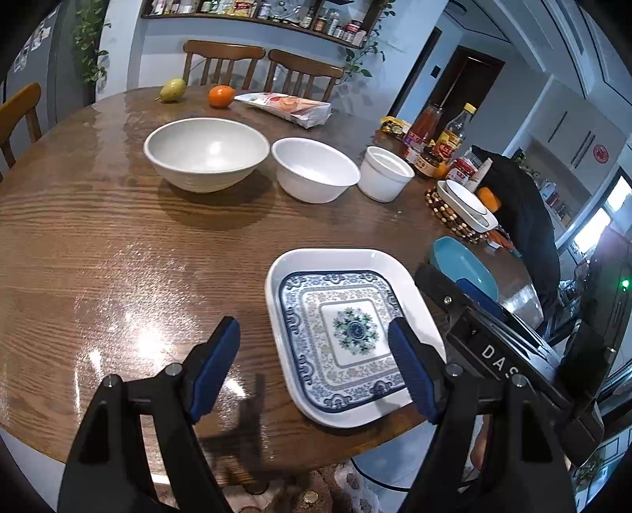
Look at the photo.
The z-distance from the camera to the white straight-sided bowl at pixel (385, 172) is 0.312 meters.
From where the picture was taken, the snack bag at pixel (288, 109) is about 0.436 meters away.
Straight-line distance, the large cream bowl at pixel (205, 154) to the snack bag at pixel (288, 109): 0.263 meters.
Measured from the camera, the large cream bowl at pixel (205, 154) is 0.262 meters away.
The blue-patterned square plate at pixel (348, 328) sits 0.194 meters from the camera.
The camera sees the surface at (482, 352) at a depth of 0.081 meters.
